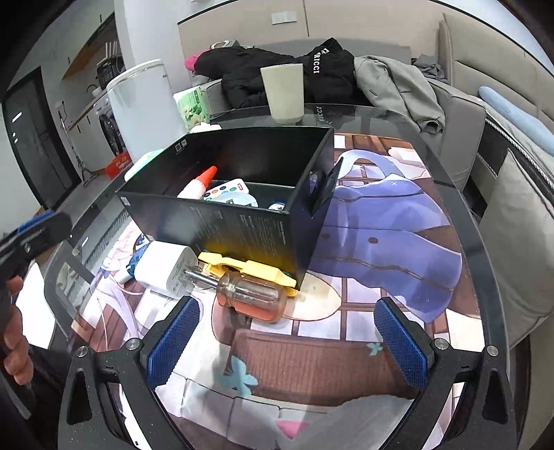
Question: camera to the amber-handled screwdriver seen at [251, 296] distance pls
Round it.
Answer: Looks like 12 centimeters.

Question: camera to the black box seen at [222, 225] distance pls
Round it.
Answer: Looks like 12 centimeters.

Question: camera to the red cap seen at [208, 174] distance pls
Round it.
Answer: Looks like 23 centimeters.

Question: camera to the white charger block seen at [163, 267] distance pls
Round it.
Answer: Looks like 14 centimeters.

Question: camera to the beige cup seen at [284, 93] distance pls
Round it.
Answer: Looks like 34 centimeters.

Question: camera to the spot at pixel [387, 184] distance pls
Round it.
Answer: Looks like 22 centimeters.

